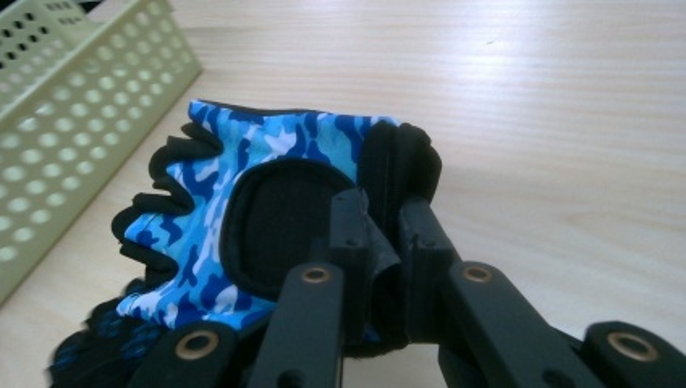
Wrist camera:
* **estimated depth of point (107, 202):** 26.3 centimeters
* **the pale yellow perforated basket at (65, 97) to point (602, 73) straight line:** 36.4 centimeters
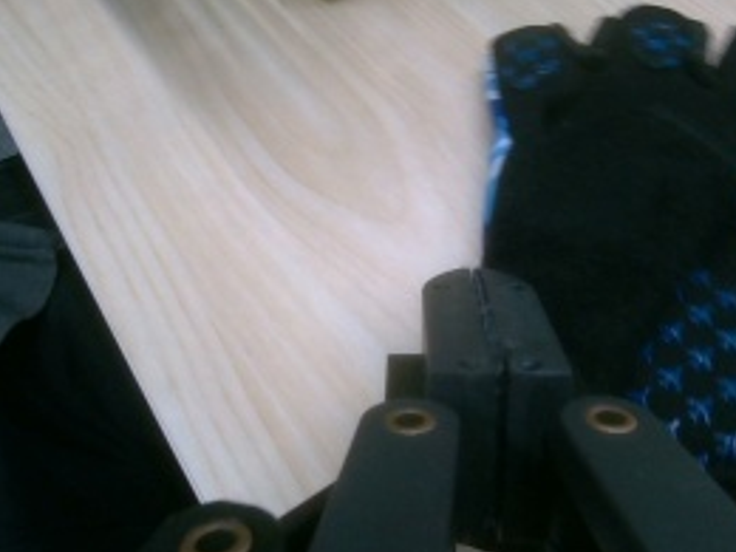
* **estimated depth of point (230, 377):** 12.3 centimeters
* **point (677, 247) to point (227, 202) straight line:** 9.6 centimeters
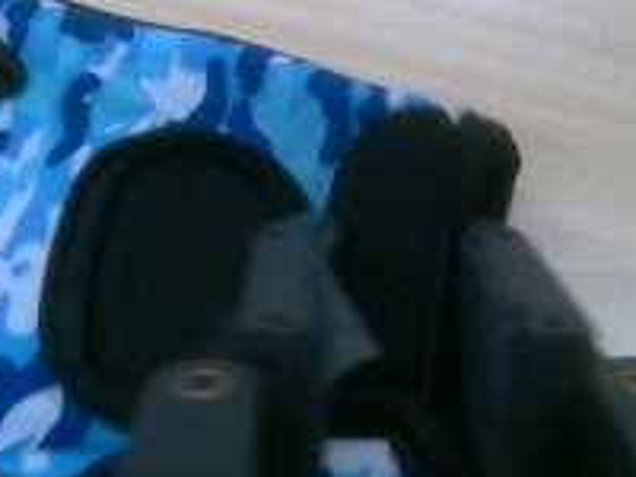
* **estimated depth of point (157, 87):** 12.9 centimeters
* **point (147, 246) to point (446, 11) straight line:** 8.3 centimeters
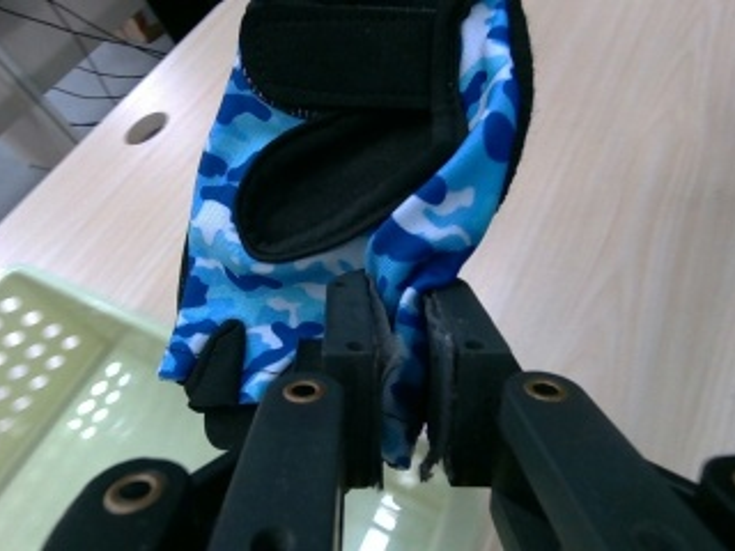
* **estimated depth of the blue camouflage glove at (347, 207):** 9.5 centimeters
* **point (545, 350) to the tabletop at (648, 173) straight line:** 12.9 centimeters
